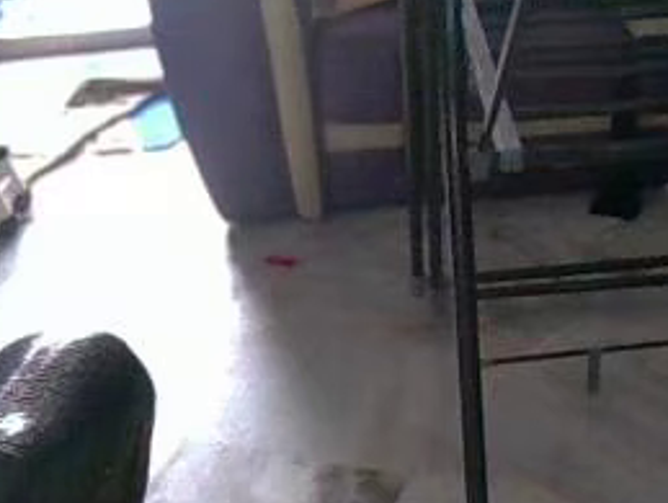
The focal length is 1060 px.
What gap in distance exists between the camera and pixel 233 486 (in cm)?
125.1

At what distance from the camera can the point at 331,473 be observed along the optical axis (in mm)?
1251

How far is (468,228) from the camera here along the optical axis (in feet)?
2.49

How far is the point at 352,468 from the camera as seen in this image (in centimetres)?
125.1

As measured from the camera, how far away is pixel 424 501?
46.82 inches

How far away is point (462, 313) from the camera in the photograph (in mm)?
767

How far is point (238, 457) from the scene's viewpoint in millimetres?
1294

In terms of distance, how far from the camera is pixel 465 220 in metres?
0.76

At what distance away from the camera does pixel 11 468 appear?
0.07 m
